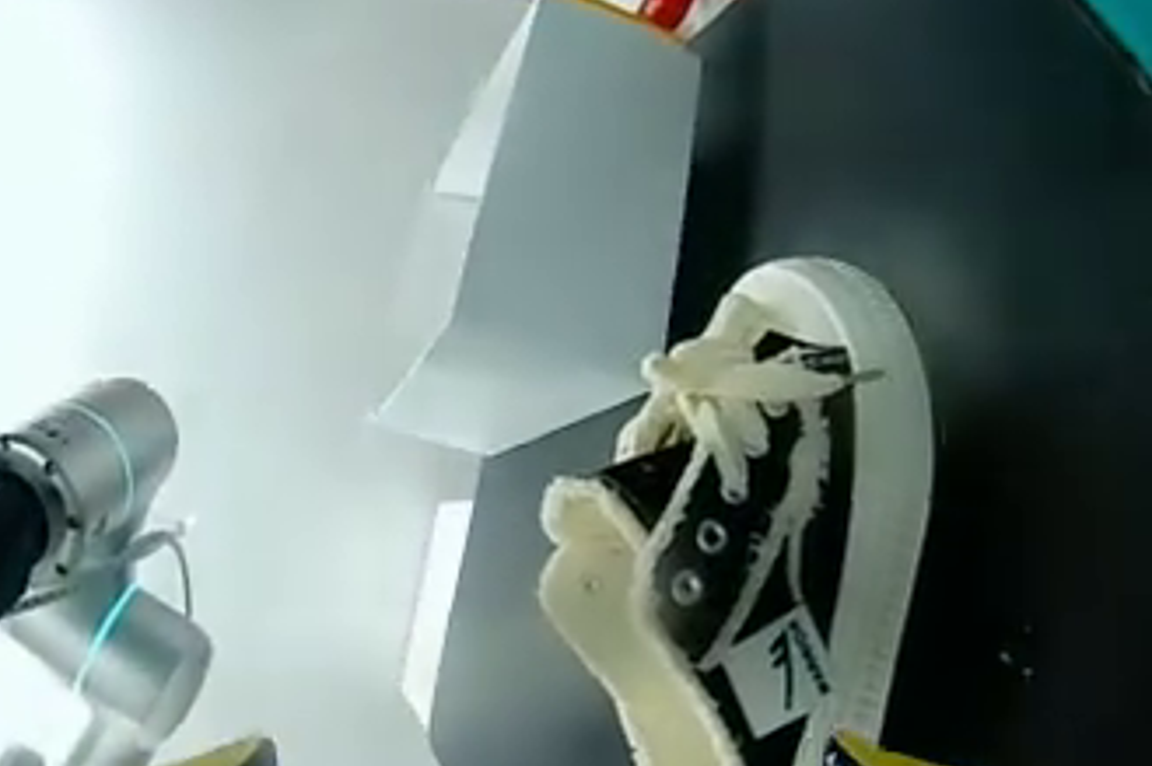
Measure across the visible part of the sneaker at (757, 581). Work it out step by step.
Real span ~ 13.2 cm
Edges: (551, 538), (904, 612)
Span in pixels = sqrt((904 - 551)**2 + (612 - 538)**2) = 361 px
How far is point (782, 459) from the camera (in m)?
0.241
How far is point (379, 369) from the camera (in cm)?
160.4
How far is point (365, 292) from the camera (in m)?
1.589
